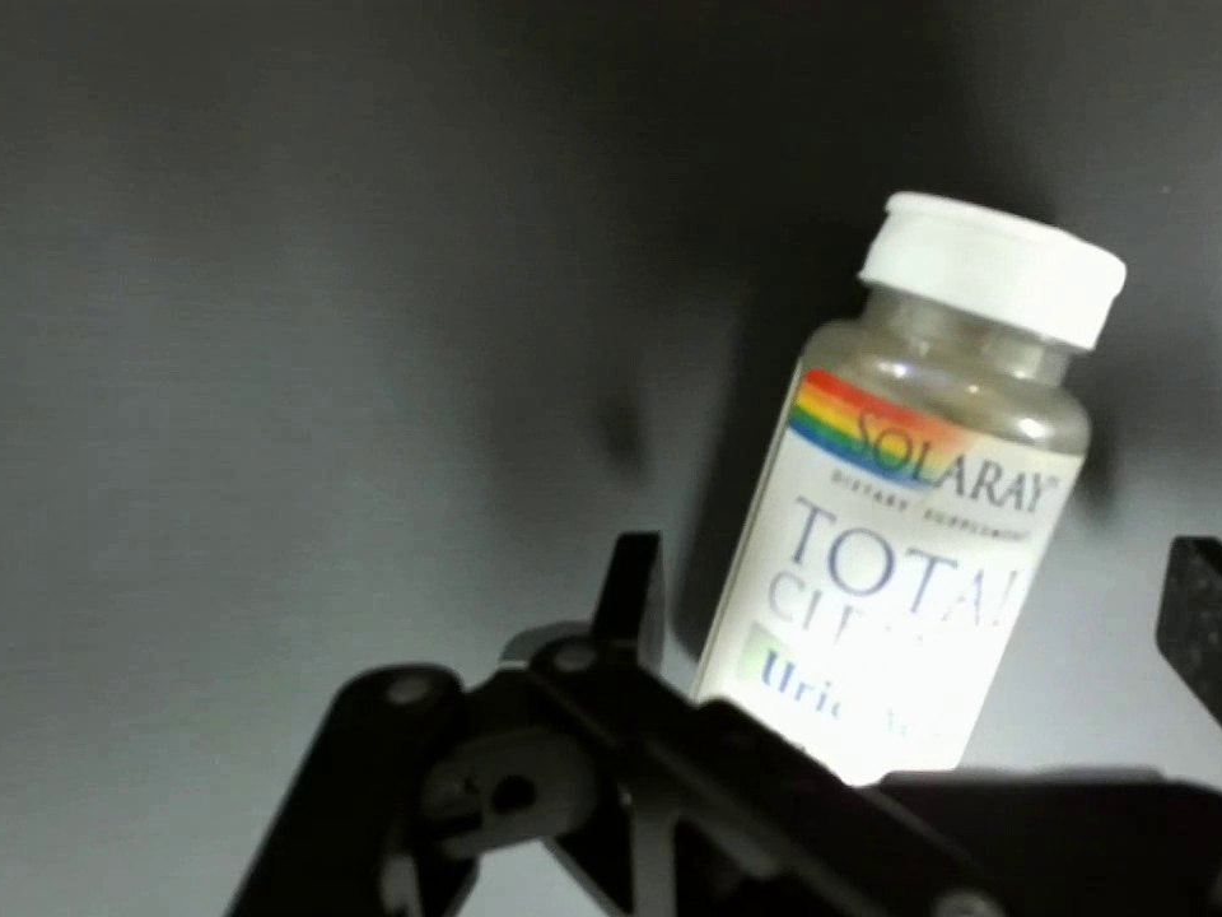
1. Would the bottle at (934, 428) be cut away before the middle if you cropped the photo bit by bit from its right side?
yes
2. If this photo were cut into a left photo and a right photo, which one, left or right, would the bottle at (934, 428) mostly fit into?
right
